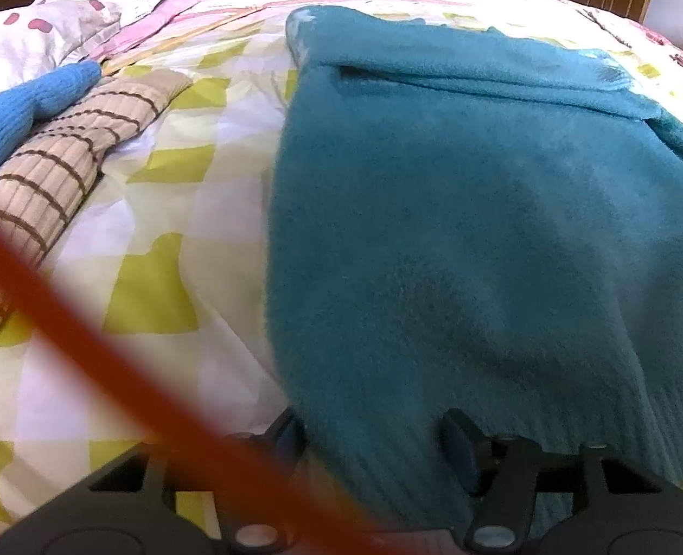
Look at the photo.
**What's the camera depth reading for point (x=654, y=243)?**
roughly 207 mm

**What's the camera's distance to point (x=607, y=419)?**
roughly 133 mm

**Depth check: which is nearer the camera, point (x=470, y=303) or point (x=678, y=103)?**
point (x=470, y=303)

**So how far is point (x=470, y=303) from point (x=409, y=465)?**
roughly 75 mm

